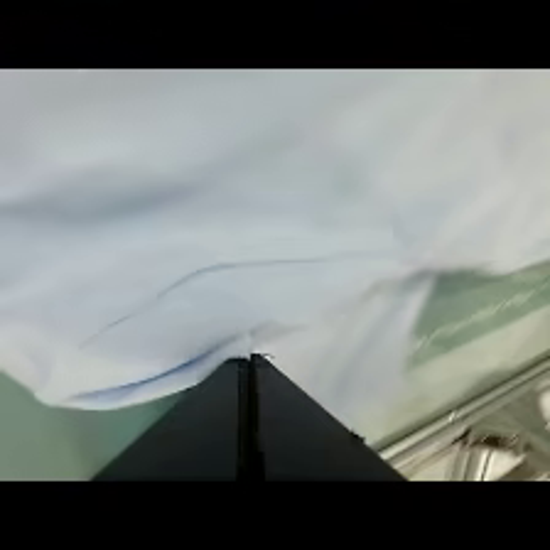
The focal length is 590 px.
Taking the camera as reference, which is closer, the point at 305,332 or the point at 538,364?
the point at 305,332

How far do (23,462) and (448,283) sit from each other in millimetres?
241

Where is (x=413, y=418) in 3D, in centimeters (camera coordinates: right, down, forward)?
(10.3, 8.8, 38.7)

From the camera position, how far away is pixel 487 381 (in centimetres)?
42.4

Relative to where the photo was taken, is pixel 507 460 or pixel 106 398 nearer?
pixel 106 398

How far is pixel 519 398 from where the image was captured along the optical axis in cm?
44.5

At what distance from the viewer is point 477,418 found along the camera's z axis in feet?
1.377

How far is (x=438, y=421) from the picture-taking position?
403 millimetres

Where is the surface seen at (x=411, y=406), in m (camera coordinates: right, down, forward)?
(0.099, 0.078, 0.378)

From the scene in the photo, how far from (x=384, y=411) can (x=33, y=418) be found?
0.216 m

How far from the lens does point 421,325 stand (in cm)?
34.6

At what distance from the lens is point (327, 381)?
31.7 centimetres

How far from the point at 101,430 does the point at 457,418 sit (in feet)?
0.877

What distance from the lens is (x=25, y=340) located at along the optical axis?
0.673 feet

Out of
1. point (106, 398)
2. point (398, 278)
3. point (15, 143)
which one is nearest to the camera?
point (15, 143)

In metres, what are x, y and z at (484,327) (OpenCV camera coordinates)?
(0.152, 0.029, 0.391)

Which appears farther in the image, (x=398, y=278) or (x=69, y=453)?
(x=398, y=278)

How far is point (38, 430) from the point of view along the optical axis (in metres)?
0.228

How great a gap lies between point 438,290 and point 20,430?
232mm

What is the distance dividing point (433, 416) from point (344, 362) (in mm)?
118

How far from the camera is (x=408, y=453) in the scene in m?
0.395

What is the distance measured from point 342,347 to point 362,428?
0.242 feet

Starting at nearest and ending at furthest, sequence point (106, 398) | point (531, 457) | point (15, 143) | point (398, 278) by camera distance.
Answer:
point (15, 143) < point (106, 398) < point (398, 278) < point (531, 457)
